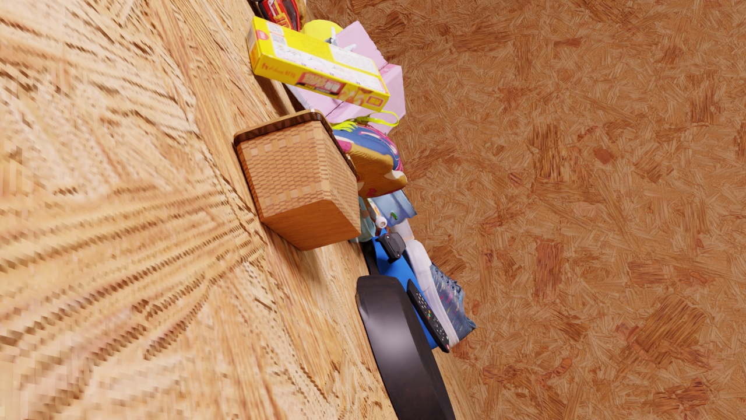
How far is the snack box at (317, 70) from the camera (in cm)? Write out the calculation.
Opposite edges: (247, 42), (388, 92)
Real size parallel to the image plane ≈ 16.1 cm
Size in pixels = √((388 − 247)² + (92 − 42)²) = 150 px
Focal length ≈ 530 px
Depth = focal length × real size / size in pixels = 530 × 16.1 / 150 = 56.9 cm
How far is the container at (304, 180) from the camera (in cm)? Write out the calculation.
Opposite edges: (279, 118), (323, 246)
Real size parallel to the image plane ≈ 9.8 cm
Size in pixels = √((323 − 279)² + (246 − 118)²) = 135 px
Depth = focal length × real size / size in pixels = 530 × 9.8 / 135 = 38.5 cm
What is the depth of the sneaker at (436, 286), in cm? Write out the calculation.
Opposite edges: (412, 239), (465, 337)
Real size parallel to the image plane ≈ 20.3 cm
Size in pixels = √((465 − 412)² + (337 − 239)²) = 111 px
Depth = focal length × real size / size in pixels = 530 × 20.3 / 111 = 96.9 cm
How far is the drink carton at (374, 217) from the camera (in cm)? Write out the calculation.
Opposite edges: (364, 197), (380, 235)
Real size parallel to the image plane ≈ 6.1 cm
Size in pixels = √((380 − 364)² + (235 − 197)²) = 41 px
Depth = focal length × real size / size in pixels = 530 × 6.1 / 41 = 78.9 cm
